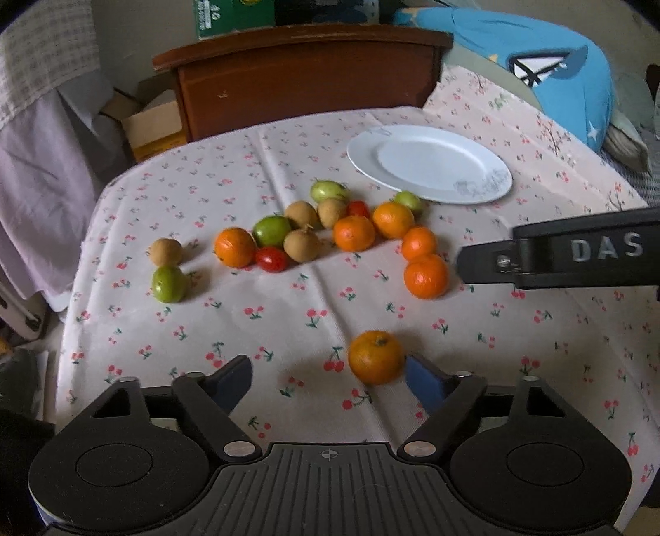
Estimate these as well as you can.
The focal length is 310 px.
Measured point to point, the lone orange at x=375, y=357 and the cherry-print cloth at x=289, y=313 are three inches apart.
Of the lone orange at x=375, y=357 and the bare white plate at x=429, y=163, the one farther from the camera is the bare white plate.
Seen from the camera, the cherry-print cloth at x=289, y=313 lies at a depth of eight inches.
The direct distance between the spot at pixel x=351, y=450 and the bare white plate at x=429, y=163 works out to fourteen inches.
